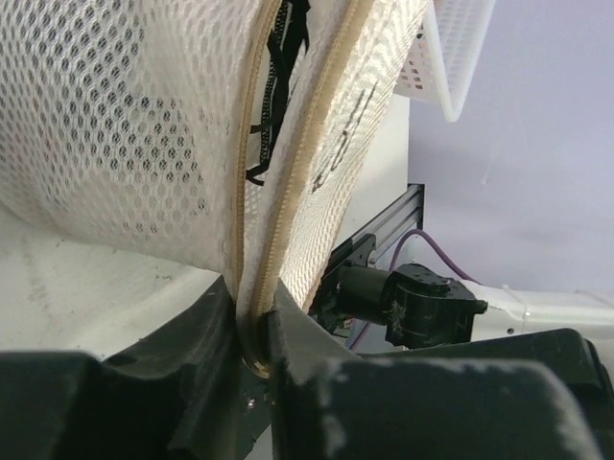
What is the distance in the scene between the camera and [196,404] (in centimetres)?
6.6

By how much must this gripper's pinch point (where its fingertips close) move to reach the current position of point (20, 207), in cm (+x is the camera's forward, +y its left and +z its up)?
(2.5, 10.8, 2.9)

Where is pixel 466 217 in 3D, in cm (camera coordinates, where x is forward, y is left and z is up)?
(71.5, -26.2, 2.1)

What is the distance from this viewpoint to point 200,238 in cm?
14.0

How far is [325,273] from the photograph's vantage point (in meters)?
0.475

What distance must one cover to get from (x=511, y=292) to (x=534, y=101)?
12.41 inches

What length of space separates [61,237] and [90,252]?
2.0 cm

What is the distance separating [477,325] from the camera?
412 mm

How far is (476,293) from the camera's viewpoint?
426 mm

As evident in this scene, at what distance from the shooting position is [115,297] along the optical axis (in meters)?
0.242

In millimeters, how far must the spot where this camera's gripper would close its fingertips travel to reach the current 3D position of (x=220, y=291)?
31

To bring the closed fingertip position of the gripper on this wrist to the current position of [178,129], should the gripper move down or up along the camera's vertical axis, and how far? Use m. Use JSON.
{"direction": "up", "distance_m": 0.050}

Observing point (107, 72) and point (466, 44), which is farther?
point (466, 44)

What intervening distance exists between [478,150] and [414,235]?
0.168 m

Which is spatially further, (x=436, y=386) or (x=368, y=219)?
(x=368, y=219)

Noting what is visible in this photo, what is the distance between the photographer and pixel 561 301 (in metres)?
0.436

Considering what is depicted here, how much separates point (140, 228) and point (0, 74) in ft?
0.242

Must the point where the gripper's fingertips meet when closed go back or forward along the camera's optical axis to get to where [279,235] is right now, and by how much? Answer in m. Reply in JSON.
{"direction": "back", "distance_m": 0.049}

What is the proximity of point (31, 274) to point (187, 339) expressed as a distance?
16.0 cm

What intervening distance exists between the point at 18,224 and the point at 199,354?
16.6 cm

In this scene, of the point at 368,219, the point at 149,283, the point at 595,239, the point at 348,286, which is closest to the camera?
the point at 149,283

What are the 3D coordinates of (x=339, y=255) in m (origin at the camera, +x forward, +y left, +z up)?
(0.502, -0.037, -0.030)

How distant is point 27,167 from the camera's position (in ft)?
0.495

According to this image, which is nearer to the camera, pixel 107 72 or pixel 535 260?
pixel 107 72

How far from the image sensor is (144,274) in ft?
0.847

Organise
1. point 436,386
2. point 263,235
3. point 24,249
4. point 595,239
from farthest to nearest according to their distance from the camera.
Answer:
point 595,239, point 24,249, point 263,235, point 436,386

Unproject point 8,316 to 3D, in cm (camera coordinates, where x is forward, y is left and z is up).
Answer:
(18.9, 14.7, -4.3)
